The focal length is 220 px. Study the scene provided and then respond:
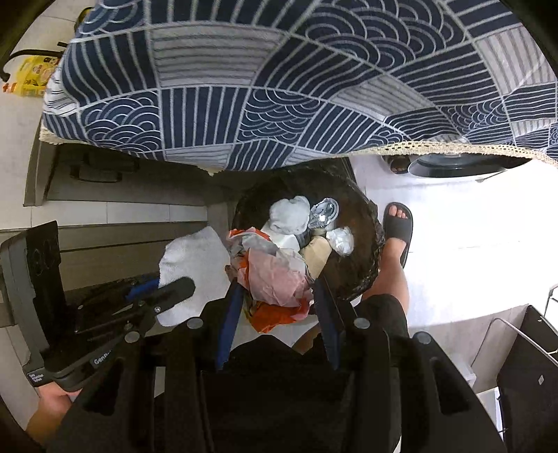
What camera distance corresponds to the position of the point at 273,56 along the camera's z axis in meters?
0.10

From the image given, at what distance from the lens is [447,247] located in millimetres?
649

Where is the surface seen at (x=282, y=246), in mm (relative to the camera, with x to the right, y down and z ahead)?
(11, 29, 401)

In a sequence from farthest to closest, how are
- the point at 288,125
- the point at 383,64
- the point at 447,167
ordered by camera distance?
the point at 447,167 → the point at 288,125 → the point at 383,64

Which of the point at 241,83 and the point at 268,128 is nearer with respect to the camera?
the point at 241,83

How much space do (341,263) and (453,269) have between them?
65.6cm

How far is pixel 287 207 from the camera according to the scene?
39.1cm

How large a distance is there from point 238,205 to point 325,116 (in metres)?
0.23

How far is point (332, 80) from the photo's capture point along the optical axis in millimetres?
132

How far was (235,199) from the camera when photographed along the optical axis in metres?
0.99

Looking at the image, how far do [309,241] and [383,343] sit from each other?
360mm

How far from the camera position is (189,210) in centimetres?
95.3

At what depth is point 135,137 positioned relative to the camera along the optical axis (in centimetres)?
14.9

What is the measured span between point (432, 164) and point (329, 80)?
0.39m

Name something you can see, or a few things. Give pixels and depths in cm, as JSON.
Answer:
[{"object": "bin", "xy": [349, 272], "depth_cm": 35.9}, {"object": "tablecloth", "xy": [279, 86], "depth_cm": 14.7}]

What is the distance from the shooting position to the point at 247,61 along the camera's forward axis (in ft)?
0.35

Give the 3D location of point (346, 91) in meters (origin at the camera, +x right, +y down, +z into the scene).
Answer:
(0.060, -0.120, 0.148)

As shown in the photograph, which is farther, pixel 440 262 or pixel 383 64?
pixel 440 262
